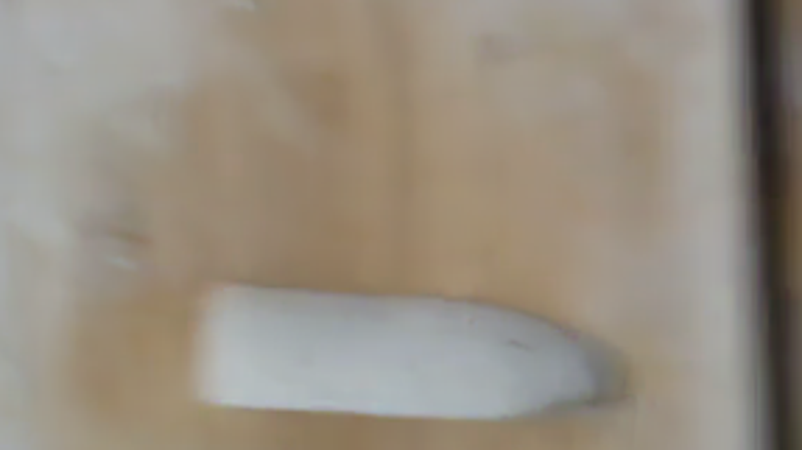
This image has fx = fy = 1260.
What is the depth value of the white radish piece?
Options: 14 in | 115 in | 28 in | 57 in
14 in
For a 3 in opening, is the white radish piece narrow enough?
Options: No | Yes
Yes
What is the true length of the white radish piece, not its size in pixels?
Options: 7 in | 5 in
5 in
